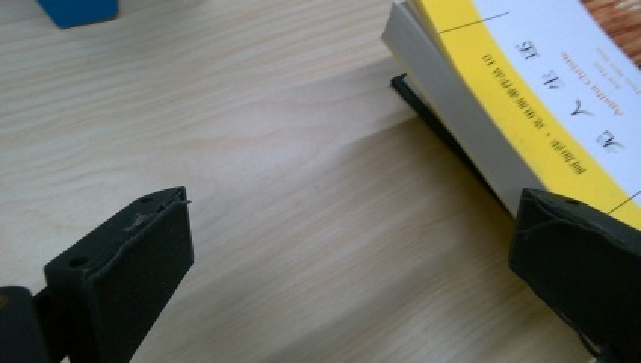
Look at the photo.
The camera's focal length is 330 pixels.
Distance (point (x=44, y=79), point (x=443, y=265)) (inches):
7.3
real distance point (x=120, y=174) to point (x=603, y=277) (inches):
5.9
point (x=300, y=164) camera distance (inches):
5.5
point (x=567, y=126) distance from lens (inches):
4.0
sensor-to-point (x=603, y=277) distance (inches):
2.5
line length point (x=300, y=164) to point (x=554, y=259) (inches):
3.7
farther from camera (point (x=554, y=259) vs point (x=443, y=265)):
point (x=443, y=265)
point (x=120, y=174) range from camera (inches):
5.0
